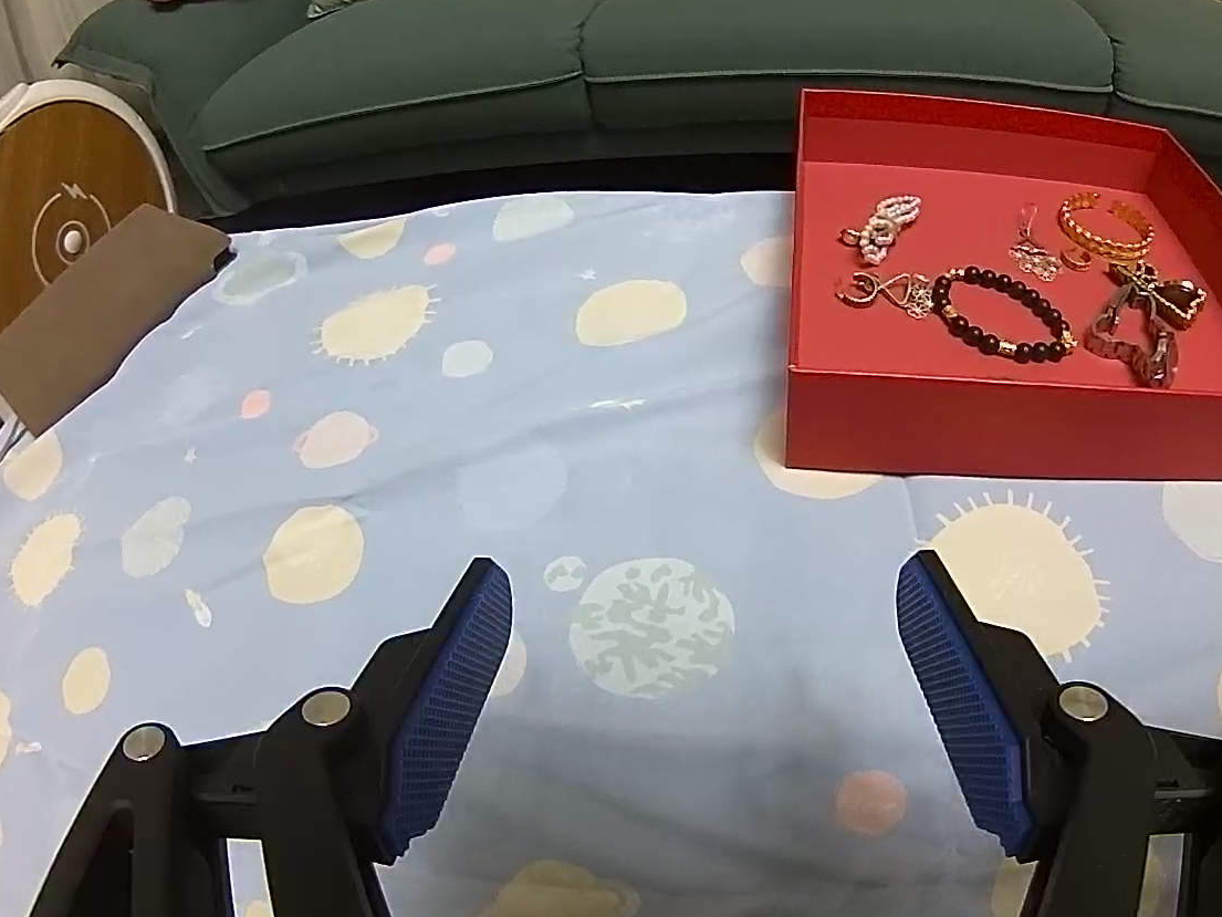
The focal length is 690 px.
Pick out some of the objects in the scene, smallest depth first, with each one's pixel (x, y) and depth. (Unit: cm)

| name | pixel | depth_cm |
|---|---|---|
| brown bracelet | [1109, 249] | 32.1 |
| pearl hair tie | [873, 241] | 32.4 |

